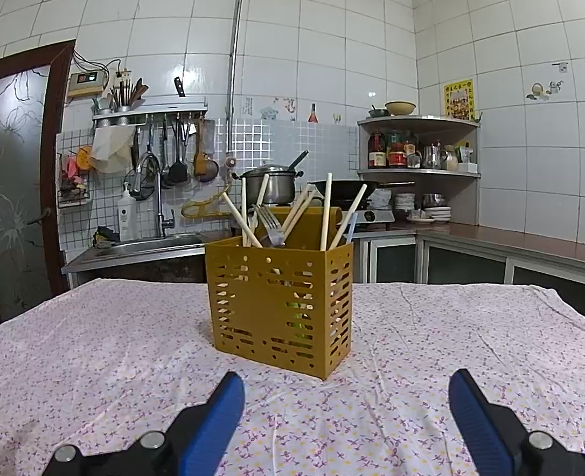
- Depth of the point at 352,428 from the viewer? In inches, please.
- 9.2 in.
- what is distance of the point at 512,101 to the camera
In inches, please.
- Roughly 58.7 in.
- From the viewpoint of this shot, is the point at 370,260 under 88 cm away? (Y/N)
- N
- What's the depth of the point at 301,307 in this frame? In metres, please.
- 0.319 m from the camera.
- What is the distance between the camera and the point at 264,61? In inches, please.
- It's roughly 69.0 in from the lens.
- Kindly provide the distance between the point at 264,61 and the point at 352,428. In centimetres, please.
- Just about 194.5 cm.
